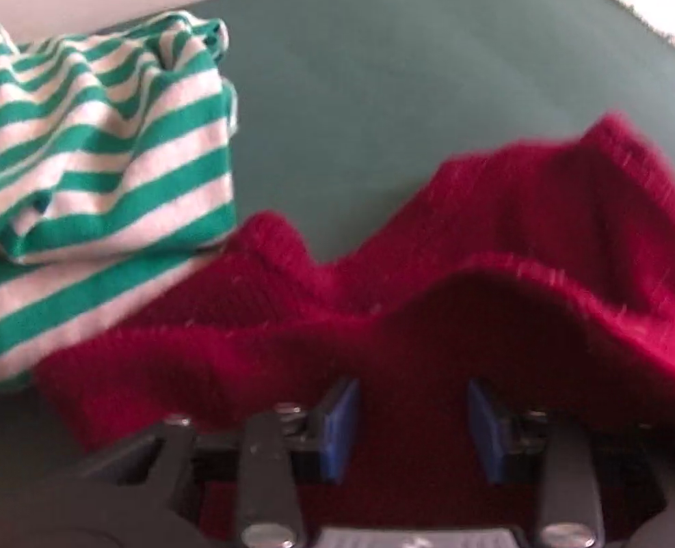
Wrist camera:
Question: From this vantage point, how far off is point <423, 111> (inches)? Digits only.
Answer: 11.2

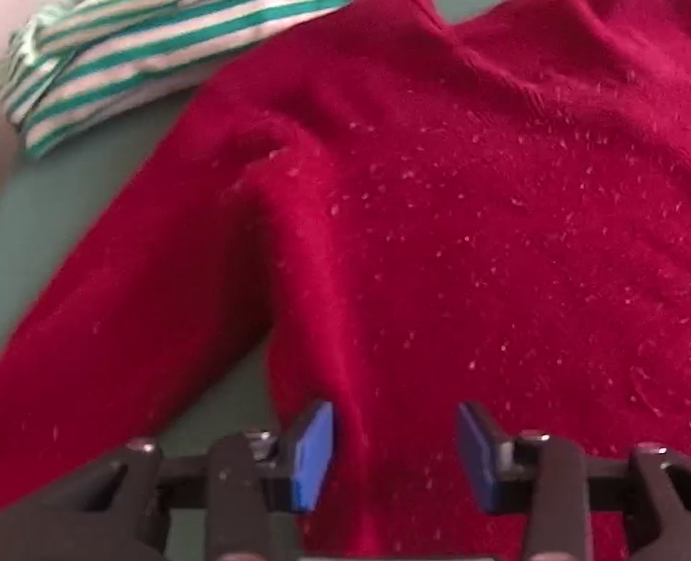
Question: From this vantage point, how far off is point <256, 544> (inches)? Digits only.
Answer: 2.6

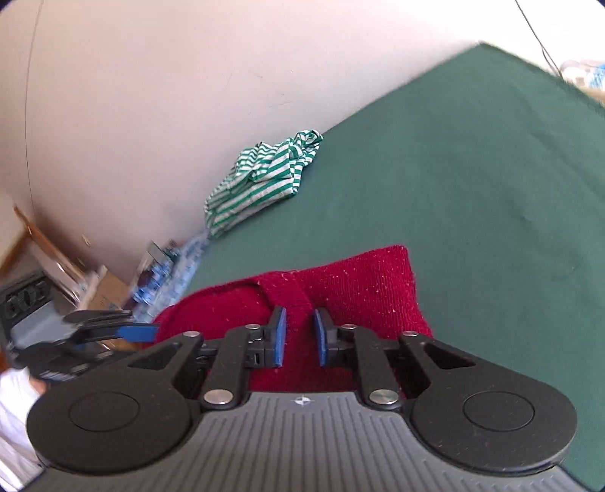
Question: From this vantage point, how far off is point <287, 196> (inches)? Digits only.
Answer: 21.2

